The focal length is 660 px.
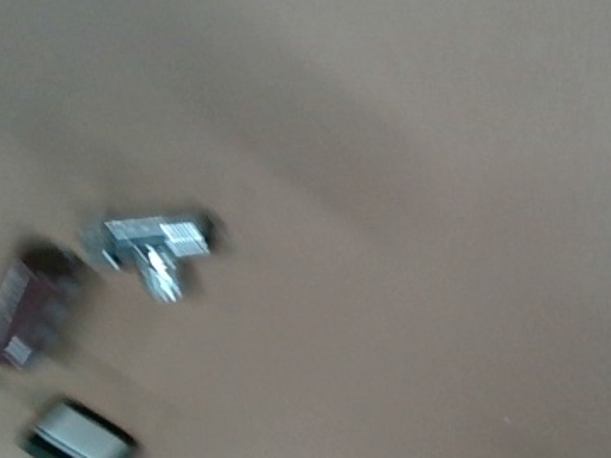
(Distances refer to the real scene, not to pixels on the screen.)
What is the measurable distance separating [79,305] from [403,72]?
202mm

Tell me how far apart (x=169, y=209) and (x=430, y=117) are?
130mm

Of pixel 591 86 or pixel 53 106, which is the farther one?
pixel 53 106

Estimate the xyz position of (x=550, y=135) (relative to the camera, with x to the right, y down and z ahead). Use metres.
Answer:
(0.102, -0.039, 0.269)

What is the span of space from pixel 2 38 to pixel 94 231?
0.091m

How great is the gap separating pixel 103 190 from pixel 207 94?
0.072 m

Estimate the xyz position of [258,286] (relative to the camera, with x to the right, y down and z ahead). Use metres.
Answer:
(-0.022, 0.028, 0.326)

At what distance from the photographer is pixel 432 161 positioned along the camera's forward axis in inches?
11.25

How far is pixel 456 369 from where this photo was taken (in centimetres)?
31.0

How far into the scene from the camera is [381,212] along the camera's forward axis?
0.298m

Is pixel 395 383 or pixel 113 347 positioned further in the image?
pixel 113 347

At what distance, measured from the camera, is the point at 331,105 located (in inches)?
11.47

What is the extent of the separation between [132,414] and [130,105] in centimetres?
16.5

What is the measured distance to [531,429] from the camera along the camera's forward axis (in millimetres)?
309

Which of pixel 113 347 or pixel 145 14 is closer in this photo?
pixel 145 14

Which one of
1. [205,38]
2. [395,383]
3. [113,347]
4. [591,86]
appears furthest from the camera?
[113,347]

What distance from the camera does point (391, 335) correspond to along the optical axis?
1.032 ft

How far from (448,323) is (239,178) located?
0.117 m

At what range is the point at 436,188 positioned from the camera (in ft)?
0.947

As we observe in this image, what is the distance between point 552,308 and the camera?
0.289m

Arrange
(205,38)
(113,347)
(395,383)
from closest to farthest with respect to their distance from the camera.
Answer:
(205,38) → (395,383) → (113,347)

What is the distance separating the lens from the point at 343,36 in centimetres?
28.2

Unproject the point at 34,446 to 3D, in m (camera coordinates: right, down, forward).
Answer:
(-0.139, 0.114, 0.355)
